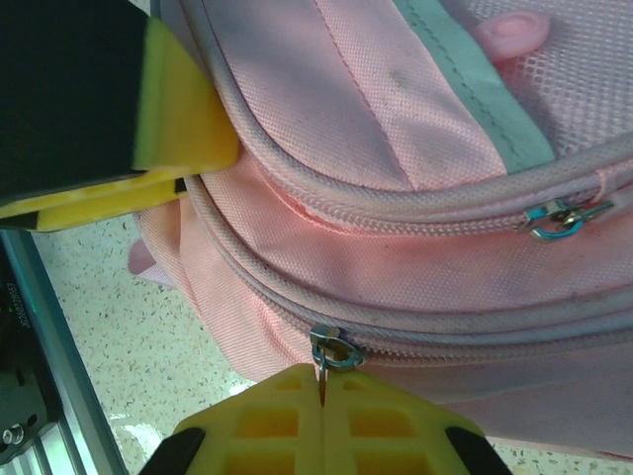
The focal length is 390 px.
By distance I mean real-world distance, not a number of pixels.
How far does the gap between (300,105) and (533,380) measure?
8.3cm

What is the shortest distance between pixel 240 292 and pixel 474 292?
0.217 feet

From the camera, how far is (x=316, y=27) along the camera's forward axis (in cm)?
9.9

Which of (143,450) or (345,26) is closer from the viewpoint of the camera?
(345,26)

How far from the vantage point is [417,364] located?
8.4 centimetres

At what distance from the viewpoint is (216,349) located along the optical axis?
0.242 meters

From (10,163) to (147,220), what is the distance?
73 mm

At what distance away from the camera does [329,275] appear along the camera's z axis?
0.292 feet

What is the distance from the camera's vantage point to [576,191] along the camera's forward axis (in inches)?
2.87

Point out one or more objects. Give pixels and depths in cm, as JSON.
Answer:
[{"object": "speckled table", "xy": [89, 287], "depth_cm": 29.1}]

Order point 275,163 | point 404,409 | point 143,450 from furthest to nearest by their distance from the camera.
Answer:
point 143,450
point 275,163
point 404,409

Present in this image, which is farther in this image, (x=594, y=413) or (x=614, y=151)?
(x=594, y=413)

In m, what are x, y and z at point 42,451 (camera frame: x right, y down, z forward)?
(-0.203, 0.155, 0.282)

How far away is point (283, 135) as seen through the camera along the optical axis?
0.090 meters

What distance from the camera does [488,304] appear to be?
0.079 m

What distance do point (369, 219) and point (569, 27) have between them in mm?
59

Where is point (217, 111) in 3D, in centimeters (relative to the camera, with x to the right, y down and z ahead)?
(-2.7, -3.4, 10.2)

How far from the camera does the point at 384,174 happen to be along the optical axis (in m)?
0.082
